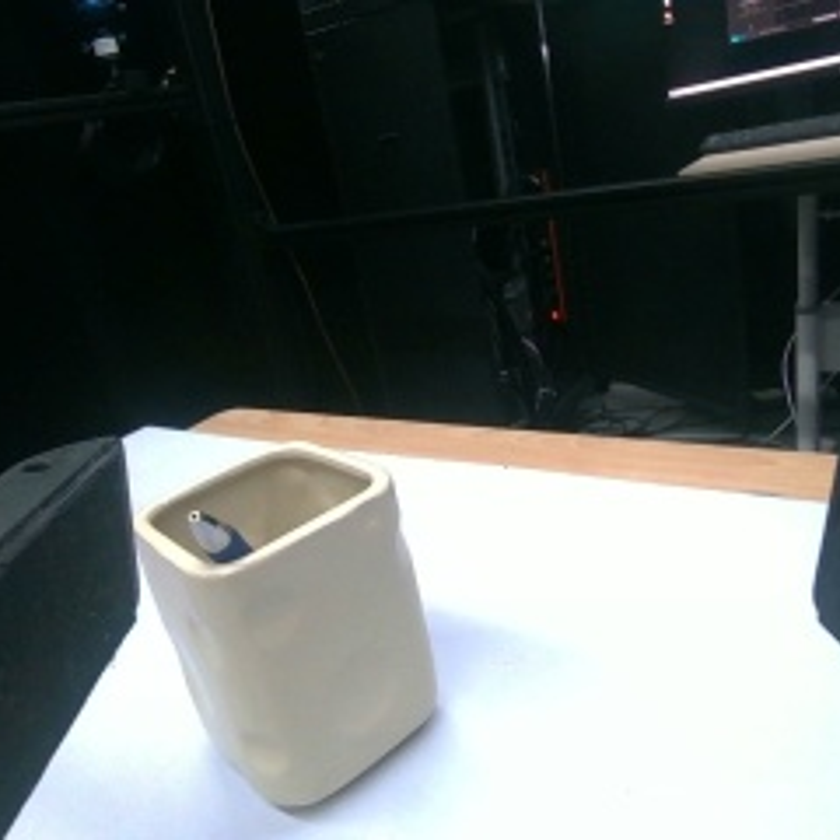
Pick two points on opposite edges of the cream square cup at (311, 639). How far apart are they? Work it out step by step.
Real size ~ 12.6 cm
Edge pixels: (242, 463), (362, 769)
Size in the image = sqrt((362 - 242)**2 + (769 - 463)**2) = 329 px
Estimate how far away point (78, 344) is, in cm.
138.5
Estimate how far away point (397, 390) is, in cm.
169.8
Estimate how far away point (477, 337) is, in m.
1.671
